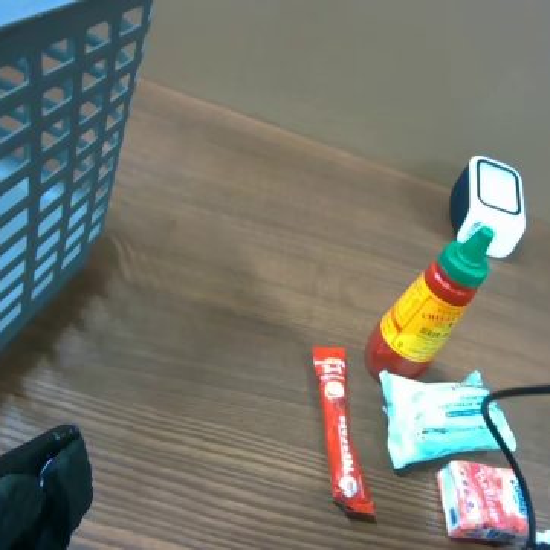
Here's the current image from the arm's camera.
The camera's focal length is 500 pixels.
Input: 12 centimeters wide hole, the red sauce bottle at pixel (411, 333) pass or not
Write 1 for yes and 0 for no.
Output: 1
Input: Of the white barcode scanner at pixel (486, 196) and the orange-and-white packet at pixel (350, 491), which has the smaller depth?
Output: The orange-and-white packet is closer to the camera.
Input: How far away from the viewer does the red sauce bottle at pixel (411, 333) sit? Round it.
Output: It's about 44 centimeters away.
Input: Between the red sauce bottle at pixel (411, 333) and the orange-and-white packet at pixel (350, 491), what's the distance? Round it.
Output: Straight line: 14 centimeters.
